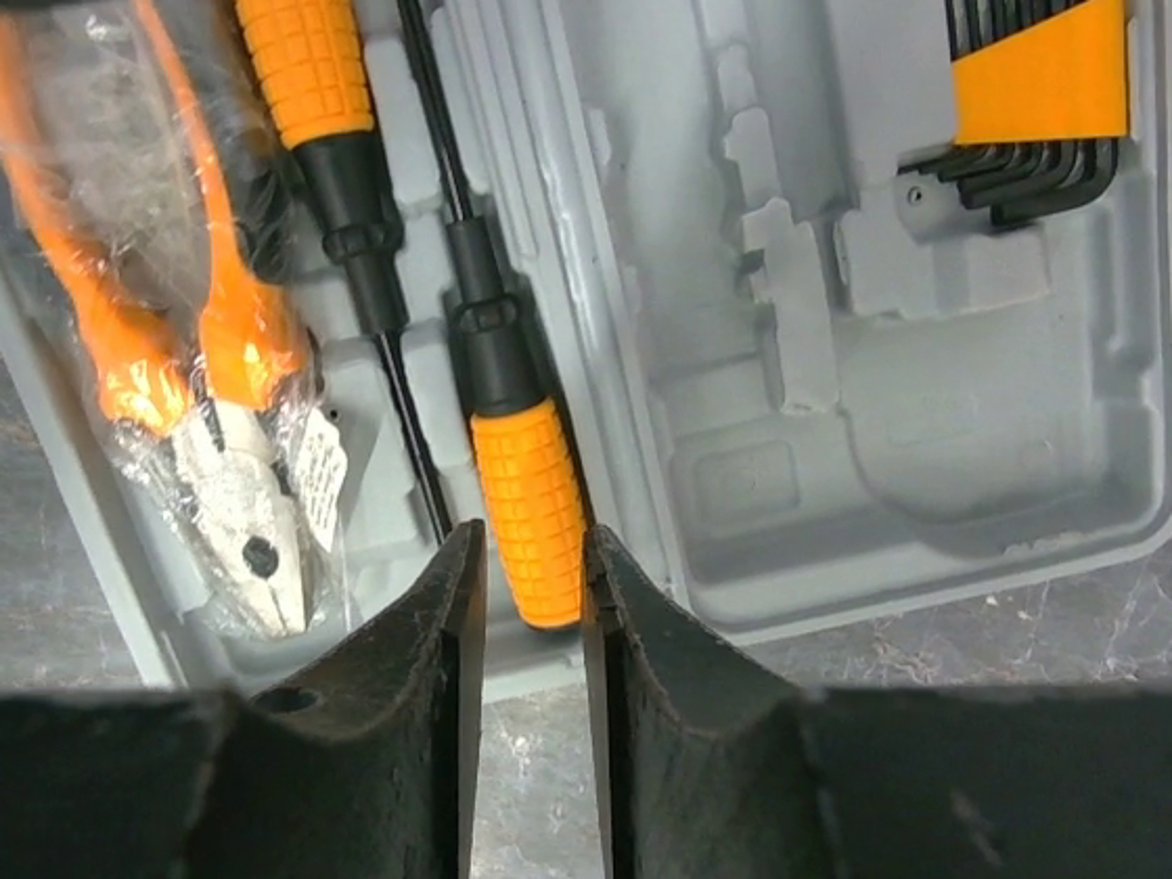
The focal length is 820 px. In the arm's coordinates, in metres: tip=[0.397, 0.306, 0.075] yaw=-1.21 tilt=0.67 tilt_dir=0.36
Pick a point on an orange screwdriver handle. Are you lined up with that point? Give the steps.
Orange screwdriver handle: pixel (536, 511)
Spot straight below the gripper: (532, 491)
Error right in the image ≈ 0.001 m
Error up in the image ≈ -0.005 m
Image right, in the arm's axes = (cos(yaw), sin(yaw)) = (cos(-1.21), sin(-1.21)) = (0.353, -0.936)
Image up, in the arm's axes = (-sin(yaw), cos(yaw)) = (0.936, 0.353)
Move = error right × image right + error up × image up = 0.001 × (0.353, -0.936) + (-0.005) × (0.936, 0.353) = (-0.004, -0.003) m
New position = tip + move = (0.397, 0.306) + (-0.004, -0.003) = (0.393, 0.303) m
Length of the move = √((-0.004)² + (-0.003)²) = 0.005 m
Lined up (within 0.02 m)? 0.005 < 0.02, so yes
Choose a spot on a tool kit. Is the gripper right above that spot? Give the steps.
Tool kit: pixel (764, 256)
Spot straight below the gripper: (532, 491)
Error right in the image ≈ 0.051 m
Error up in the image ≈ 0.051 m
Image right, in the arm's axes = (cos(yaw), sin(yaw)) = (cos(-1.21), sin(-1.21)) = (0.353, -0.936)
Image up, in the arm's axes = (-sin(yaw), cos(yaw)) = (0.936, 0.353)
Move = error right × image right + error up × image up = 0.051 × (0.353, -0.936) + 0.051 × (0.936, 0.353) = (0.066, -0.030) m
New position = tip + move = (0.397, 0.306) + (0.066, -0.030) = (0.463, 0.276) m
Length of the move = √(0.066² + (-0.030)²) = 0.072 m
Lined up (within 0.02 m)? 0.072 ≥ 0.02, so no
